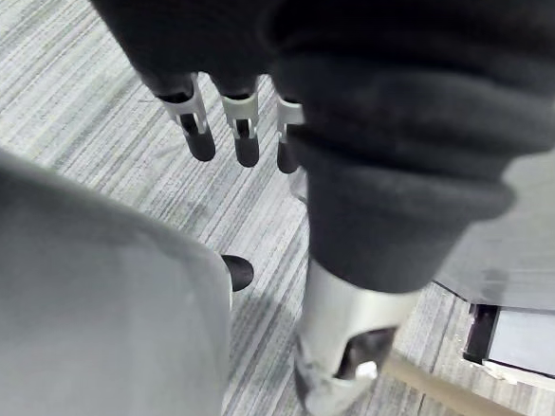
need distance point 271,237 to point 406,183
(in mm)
528mm
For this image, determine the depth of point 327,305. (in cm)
7.1cm
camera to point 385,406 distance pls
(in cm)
55.4cm
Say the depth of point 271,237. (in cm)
57.2cm
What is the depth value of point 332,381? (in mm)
80mm
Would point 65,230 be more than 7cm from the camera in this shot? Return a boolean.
true
